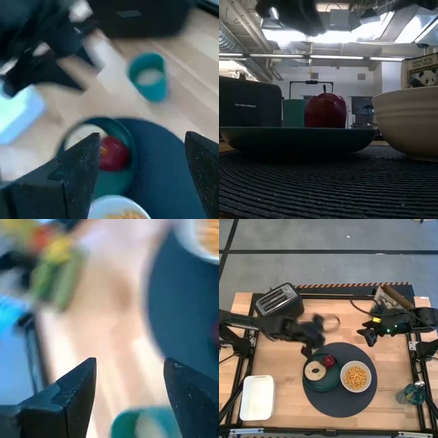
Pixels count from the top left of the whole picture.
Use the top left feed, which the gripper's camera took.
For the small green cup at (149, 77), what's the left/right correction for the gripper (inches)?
1.9 inches right.
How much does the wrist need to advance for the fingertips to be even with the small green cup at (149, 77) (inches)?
13.4 inches.
